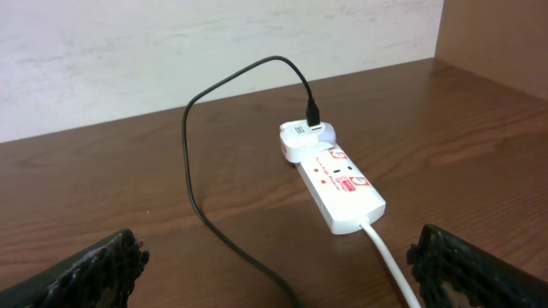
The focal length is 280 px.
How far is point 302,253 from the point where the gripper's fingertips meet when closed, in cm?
18.8

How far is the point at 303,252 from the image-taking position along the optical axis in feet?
0.886

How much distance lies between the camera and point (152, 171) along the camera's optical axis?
1.365 ft

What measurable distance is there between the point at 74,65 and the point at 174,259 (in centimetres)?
43.9

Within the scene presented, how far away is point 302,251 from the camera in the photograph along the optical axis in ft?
0.890

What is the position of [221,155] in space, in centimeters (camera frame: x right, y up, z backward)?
(-7.7, -0.4, -42.6)

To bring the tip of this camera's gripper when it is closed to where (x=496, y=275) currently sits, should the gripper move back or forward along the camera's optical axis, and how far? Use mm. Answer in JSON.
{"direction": "back", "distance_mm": 31}

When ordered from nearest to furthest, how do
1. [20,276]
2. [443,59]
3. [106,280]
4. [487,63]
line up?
[106,280] < [20,276] < [487,63] < [443,59]

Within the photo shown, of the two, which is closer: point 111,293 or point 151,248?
point 111,293

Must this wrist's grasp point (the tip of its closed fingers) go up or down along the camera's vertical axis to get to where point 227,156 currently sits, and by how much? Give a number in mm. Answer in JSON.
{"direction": "up", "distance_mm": 30}

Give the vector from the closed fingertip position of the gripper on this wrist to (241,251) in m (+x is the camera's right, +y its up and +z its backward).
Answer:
(-0.029, -0.064, -0.183)

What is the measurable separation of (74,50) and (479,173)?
661 mm

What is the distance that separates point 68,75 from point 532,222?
71.1 centimetres

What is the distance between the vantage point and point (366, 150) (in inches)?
15.74

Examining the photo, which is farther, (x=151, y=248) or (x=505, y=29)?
(x=505, y=29)

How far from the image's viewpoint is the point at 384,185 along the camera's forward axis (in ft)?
1.109

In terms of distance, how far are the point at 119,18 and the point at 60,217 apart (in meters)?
0.346

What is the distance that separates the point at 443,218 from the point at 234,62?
0.459m

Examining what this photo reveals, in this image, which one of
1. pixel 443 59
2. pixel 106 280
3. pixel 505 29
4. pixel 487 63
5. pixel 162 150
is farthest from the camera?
pixel 443 59

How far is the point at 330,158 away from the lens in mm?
341

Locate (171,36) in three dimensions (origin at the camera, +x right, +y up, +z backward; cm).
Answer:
(-18.7, 21.9, -51.9)

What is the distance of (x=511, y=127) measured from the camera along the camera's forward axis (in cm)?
41.0

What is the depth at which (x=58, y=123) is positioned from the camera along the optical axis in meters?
0.551

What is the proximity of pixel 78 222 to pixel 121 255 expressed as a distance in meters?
0.334

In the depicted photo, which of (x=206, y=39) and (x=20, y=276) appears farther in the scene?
(x=206, y=39)

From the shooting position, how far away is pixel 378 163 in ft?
1.219

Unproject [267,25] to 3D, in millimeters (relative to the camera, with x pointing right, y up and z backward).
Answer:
(-8, 253, -550)
